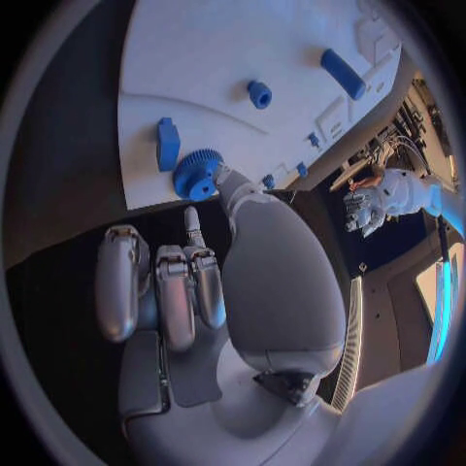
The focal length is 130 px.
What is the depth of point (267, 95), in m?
0.062
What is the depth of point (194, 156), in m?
0.111
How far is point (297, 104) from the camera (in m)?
0.098
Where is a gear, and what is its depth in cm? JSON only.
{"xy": [199, 174], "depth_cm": 12.0}
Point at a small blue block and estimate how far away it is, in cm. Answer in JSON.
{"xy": [166, 145], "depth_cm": 6.5}
